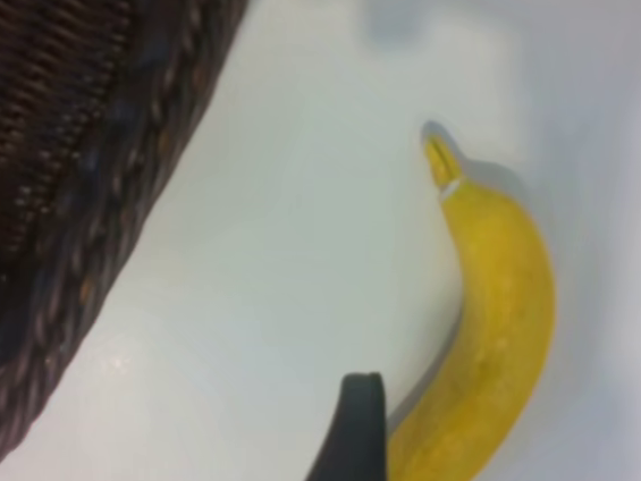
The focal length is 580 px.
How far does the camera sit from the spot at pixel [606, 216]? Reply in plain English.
Maybe 28.5cm.
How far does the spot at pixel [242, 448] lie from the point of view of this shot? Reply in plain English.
The spot at pixel [242, 448] sits about 28.6cm away.
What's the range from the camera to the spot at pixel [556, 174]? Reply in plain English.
It's about 28.1cm away.
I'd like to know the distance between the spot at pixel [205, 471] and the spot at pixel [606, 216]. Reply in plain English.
I get 22.9cm.
